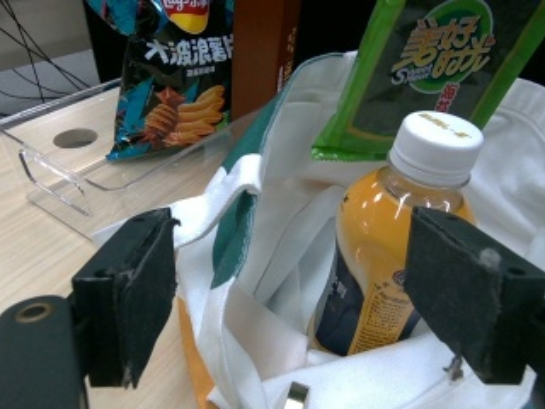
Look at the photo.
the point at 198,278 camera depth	0.19 m
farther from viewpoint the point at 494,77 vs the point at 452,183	the point at 494,77
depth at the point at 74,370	0.05 m
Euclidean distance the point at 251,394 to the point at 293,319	0.10 m
